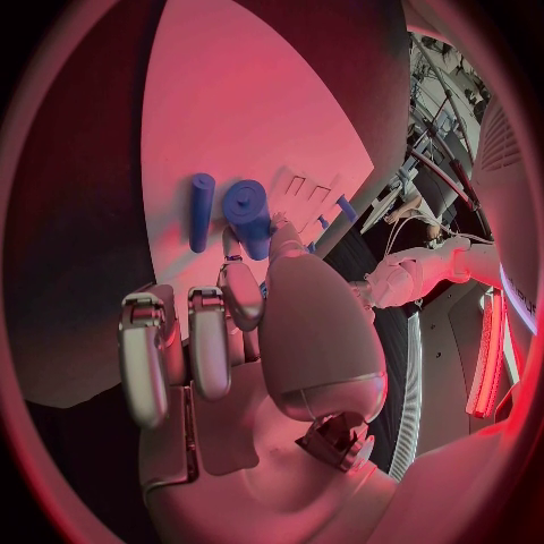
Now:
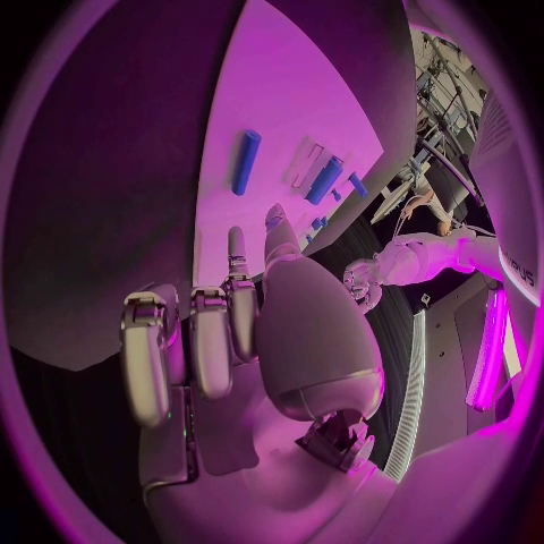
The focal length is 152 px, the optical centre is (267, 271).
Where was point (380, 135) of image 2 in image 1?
[370, 151]
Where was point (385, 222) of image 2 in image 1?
[375, 234]
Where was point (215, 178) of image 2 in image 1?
[169, 236]
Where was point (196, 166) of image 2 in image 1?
[142, 226]
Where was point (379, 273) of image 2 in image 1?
[371, 297]
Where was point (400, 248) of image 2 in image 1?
[393, 269]
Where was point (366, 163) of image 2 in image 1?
[355, 183]
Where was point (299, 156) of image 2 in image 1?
[276, 191]
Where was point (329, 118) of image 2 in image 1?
[311, 139]
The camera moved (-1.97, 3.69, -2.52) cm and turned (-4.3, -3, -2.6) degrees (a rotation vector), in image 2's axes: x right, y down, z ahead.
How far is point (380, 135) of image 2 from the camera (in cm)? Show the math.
Same point in image 1: (370, 151)
Lens distortion: too large to triangulate
Depth by eye ≈ 20.2 cm
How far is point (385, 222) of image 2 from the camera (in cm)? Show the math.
Same point in image 1: (375, 234)
Lens distortion: too large to triangulate
Depth by eye ≈ 182.8 cm
